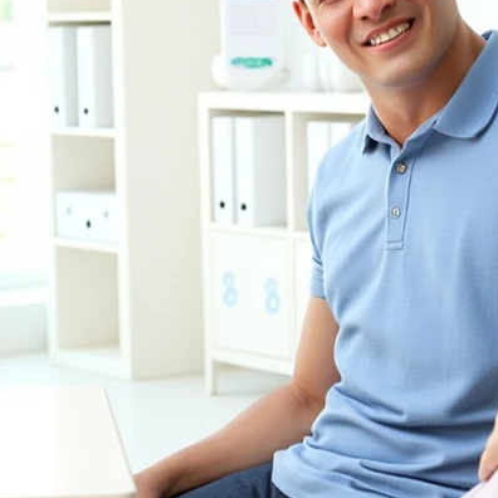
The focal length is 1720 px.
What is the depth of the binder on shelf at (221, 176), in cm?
490.6
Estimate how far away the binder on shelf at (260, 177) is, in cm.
482.8
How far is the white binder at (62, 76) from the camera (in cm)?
535.9
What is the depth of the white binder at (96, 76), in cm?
528.5
